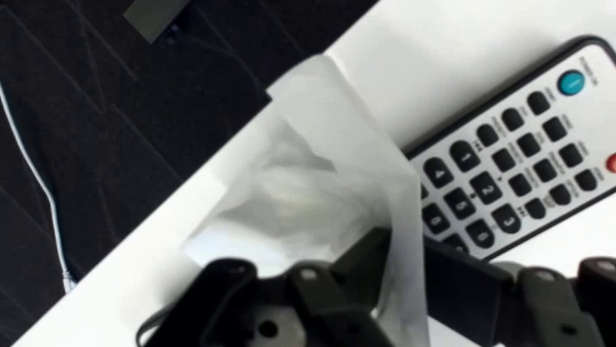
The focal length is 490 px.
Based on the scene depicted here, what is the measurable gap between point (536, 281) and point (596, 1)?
9.9 centimetres

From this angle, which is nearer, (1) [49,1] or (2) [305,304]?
(2) [305,304]

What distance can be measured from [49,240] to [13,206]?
10.9 centimetres

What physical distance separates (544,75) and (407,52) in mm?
44

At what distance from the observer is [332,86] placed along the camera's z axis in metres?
0.164

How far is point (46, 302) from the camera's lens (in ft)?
3.901

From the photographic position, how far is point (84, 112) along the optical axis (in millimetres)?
1023

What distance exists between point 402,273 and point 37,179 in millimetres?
1128

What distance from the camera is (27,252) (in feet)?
3.769

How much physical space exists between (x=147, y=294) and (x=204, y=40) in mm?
802

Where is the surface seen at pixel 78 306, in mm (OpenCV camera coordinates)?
(-107, 62, 227)

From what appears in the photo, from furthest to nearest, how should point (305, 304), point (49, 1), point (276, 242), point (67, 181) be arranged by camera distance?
point (67, 181) → point (49, 1) → point (276, 242) → point (305, 304)

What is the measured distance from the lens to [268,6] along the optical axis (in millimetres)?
917

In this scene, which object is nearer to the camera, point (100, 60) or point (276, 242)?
point (276, 242)

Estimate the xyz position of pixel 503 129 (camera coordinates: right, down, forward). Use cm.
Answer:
(6.4, -1.4, 16.5)

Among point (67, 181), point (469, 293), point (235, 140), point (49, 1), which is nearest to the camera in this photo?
point (469, 293)

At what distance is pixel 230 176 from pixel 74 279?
1.126 m

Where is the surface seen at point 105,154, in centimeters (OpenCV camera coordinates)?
(-43.1, -3.9, 104.8)

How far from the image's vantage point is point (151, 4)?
89.2cm

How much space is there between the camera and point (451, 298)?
0.140m

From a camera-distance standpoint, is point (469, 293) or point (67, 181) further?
point (67, 181)

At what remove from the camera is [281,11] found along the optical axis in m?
0.918

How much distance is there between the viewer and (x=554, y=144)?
164mm
